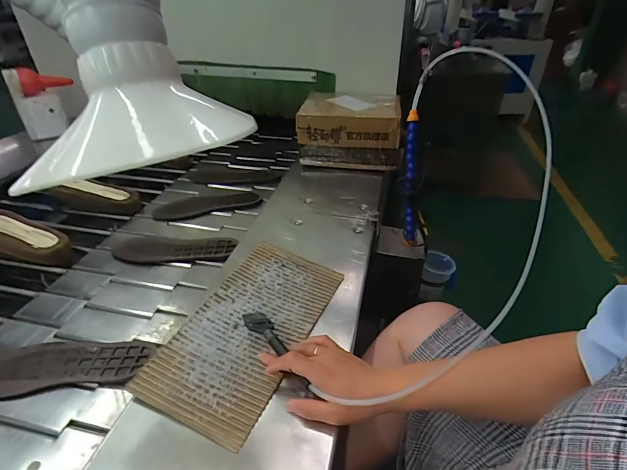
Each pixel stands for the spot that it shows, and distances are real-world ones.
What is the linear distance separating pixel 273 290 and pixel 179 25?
0.896 metres

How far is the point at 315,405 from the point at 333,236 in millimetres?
362

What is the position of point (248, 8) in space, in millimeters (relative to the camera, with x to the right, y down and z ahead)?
(-153, -533, 874)

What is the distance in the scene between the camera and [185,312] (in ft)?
2.043

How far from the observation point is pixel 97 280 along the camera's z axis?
27.06 inches

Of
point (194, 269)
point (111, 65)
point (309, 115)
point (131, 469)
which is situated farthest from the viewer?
point (309, 115)

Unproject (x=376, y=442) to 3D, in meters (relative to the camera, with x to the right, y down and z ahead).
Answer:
(0.089, 0.292, 0.516)

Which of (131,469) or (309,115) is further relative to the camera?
(309,115)

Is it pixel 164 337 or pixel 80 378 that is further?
pixel 164 337

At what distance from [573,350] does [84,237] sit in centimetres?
87.3

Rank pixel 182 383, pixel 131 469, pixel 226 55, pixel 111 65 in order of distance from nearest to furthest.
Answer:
1. pixel 111 65
2. pixel 131 469
3. pixel 182 383
4. pixel 226 55

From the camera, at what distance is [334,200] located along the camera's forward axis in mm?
840

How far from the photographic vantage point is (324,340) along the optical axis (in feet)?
1.567

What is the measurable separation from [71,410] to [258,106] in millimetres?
944

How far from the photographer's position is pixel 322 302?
1.881 ft

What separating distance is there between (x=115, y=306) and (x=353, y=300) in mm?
433

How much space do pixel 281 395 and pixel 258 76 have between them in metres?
0.953

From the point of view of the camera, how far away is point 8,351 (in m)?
0.559

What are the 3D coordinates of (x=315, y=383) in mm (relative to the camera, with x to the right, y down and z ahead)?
(3, 169, 418)

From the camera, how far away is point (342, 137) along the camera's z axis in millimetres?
928

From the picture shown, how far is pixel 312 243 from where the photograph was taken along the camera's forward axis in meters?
0.704

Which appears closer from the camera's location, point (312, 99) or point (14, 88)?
point (312, 99)

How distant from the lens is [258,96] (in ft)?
3.783
